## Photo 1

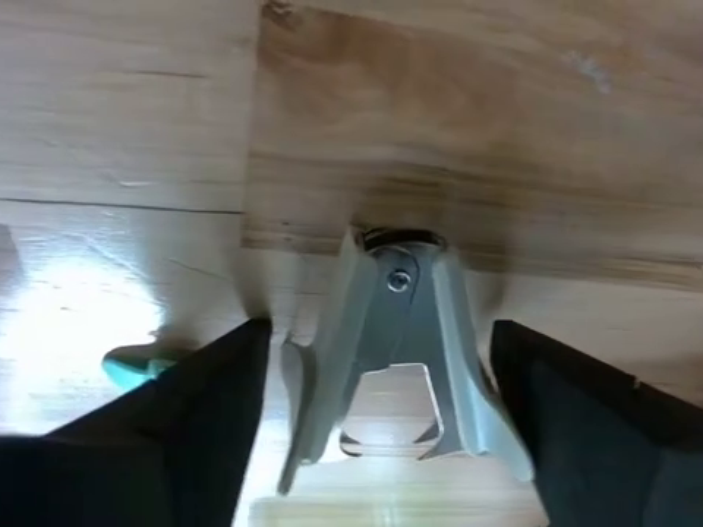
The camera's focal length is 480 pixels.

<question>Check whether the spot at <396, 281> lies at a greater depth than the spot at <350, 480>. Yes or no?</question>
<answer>No.</answer>
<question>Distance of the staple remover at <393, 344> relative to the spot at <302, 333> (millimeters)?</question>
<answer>It comes to 24 mm.</answer>
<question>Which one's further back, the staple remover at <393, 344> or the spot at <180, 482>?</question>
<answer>Farther: the staple remover at <393, 344></answer>
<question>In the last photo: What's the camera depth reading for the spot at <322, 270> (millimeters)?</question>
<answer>I'd estimate 91 mm.</answer>
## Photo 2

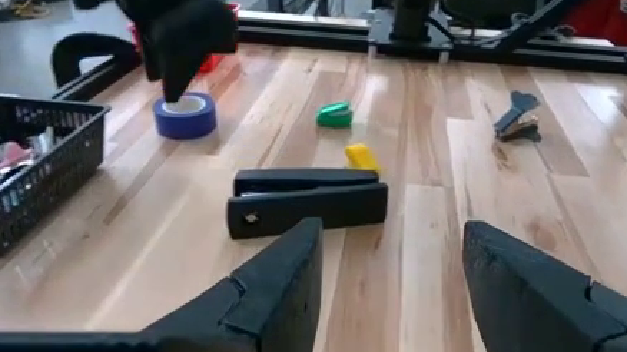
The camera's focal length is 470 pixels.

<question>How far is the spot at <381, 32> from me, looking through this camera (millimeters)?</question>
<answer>It's 720 mm away.</answer>
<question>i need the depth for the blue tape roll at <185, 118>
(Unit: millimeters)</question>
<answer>It's 471 mm away.</answer>
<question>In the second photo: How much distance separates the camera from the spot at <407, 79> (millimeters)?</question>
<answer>Close to 623 mm.</answer>
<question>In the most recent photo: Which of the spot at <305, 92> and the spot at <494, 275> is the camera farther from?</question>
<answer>the spot at <305, 92></answer>
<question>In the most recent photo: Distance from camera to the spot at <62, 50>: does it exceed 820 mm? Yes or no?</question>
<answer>No.</answer>
